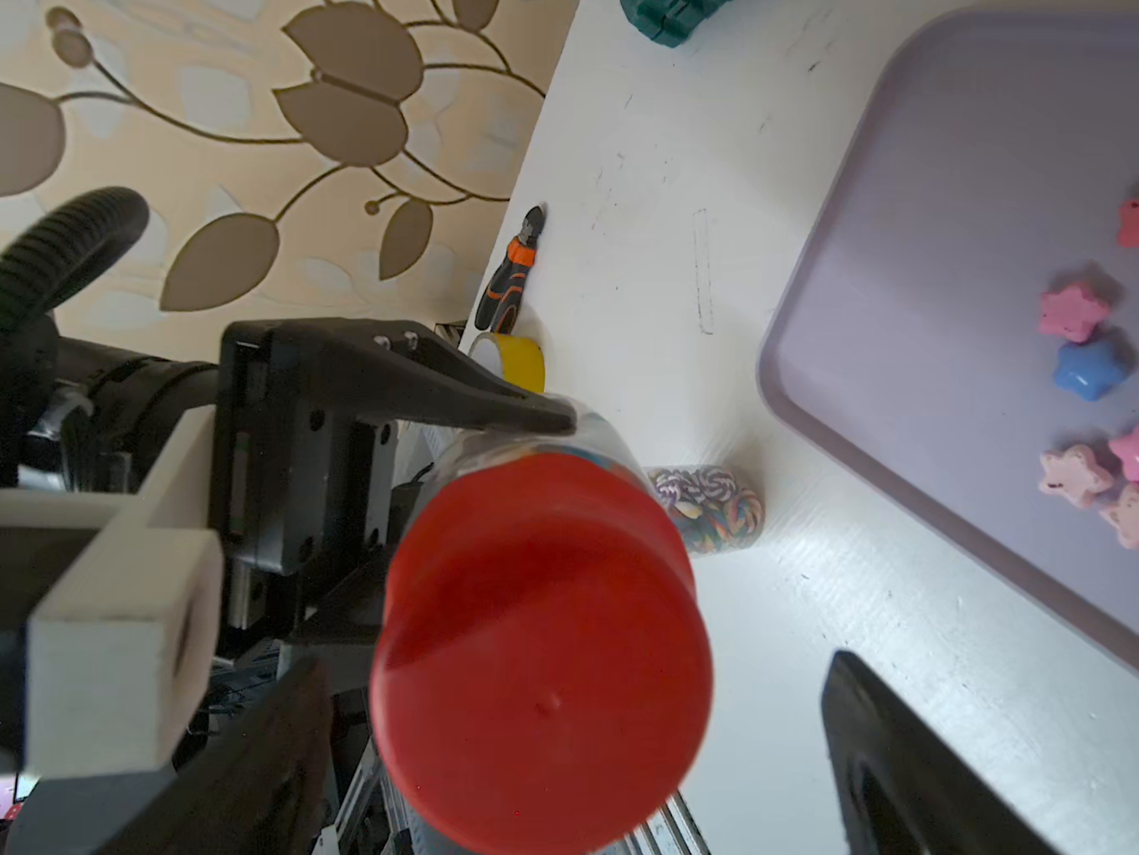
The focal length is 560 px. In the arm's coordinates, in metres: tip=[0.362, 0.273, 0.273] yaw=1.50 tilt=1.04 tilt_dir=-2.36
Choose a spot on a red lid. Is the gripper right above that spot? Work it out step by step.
Red lid: pixel (538, 663)
Spot straight below the gripper: (587, 685)
Offset right in the picture ≈ -0.004 m
Offset up in the picture ≈ 0.004 m
Picture right, in the arm's axes = (cos(yaw), sin(yaw)) = (cos(1.50), sin(1.50)) = (0.071, 0.997)
Picture up, in the arm's axes = (-sin(yaw), cos(yaw)) = (-0.997, 0.071)
Move = offset right × picture right + offset up × picture up = -0.004 × (0.071, 0.997) + 0.004 × (-0.997, 0.071) = (-0.004, -0.004) m
New position = tip + move = (0.362, 0.273) + (-0.004, -0.004) = (0.358, 0.269) m
Distance to move = √((-0.004)² + (-0.004)²) = 0.006 m
Lined up (within 0.02 m)? 0.006 < 0.02, so yes
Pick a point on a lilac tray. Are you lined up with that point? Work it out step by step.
Lilac tray: pixel (918, 227)
Spot straight below the gripper: (587, 685)
Offset right in the picture ≈ -0.028 m, ignoring height (the point only appears right of the landing spot because of the viewpoint)
Offset up in the picture ≈ 0.148 m
Picture right, in the arm's axes = (cos(yaw), sin(yaw)) = (cos(1.50), sin(1.50)) = (0.071, 0.997)
Picture up, in the arm's axes = (-sin(yaw), cos(yaw)) = (-0.997, 0.071)
Move = offset right × picture right + offset up × picture up = -0.028 × (0.071, 0.997) + 0.148 × (-0.997, 0.071) = (-0.150, -0.017) m
New position = tip + move = (0.362, 0.273) + (-0.150, -0.017) = (0.212, 0.256) m
Distance to move = √((-0.150)² + (-0.017)²) = 0.151 m
Lined up (within 0.02 m)? 0.151 ≥ 0.02, so no
